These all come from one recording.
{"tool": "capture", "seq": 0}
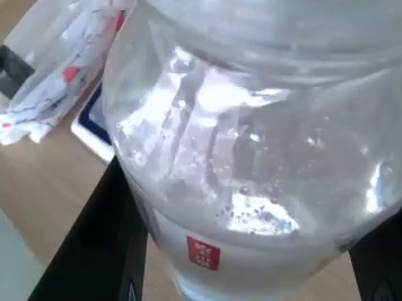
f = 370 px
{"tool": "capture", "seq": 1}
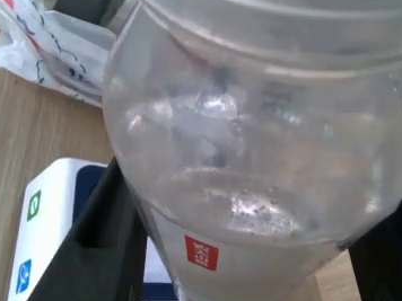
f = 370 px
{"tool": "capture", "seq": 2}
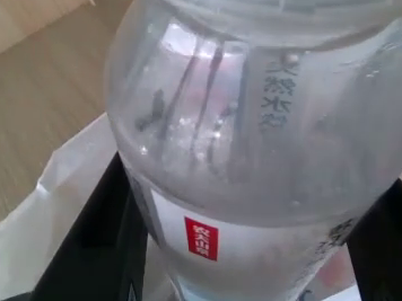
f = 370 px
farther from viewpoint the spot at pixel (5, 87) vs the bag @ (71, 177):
the spot at pixel (5, 87)
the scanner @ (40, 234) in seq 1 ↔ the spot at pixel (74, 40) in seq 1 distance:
147 millimeters
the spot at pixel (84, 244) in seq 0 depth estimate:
82 millimeters
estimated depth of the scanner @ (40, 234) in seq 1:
222 millimeters
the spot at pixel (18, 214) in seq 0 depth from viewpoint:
485 millimeters
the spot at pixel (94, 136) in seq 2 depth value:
271 millimeters
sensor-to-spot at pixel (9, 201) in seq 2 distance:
310 millimeters
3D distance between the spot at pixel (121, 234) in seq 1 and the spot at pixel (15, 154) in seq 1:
226 millimeters
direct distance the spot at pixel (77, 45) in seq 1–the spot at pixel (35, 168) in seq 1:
99 millimeters
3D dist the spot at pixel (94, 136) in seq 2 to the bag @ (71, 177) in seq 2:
34 millimeters
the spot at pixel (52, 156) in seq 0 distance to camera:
517 millimeters
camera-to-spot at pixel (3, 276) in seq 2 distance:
219 millimeters
